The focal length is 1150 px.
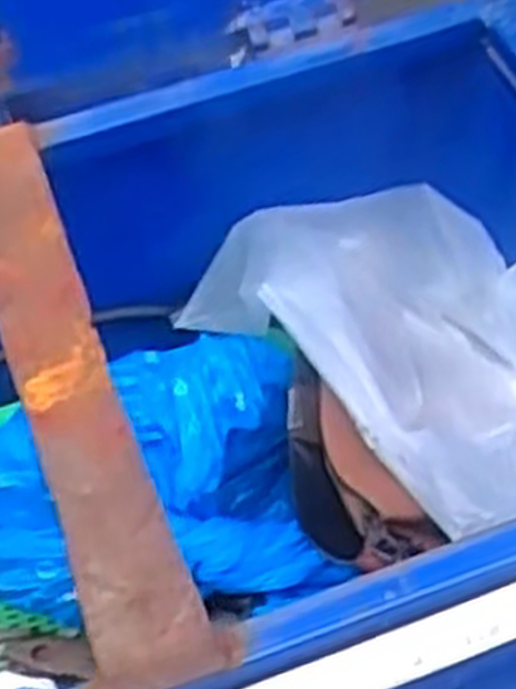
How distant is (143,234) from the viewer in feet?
2.32

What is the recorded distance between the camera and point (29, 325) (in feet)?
1.82

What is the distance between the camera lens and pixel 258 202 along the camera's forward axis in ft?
2.37

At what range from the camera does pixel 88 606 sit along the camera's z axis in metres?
0.44

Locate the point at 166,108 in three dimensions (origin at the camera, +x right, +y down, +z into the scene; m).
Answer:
(-0.047, -0.124, 0.630)

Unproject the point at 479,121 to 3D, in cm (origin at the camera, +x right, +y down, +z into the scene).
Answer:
(13.9, -13.9, 72.7)

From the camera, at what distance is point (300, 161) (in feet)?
2.33

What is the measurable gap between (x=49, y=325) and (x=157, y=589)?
0.16 metres

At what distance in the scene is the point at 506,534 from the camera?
0.44m

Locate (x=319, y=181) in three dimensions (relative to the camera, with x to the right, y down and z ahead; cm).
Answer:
(4.0, -10.1, 72.8)

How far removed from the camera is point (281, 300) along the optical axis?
670 millimetres

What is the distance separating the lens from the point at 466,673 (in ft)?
1.67

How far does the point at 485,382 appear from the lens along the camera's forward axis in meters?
0.73
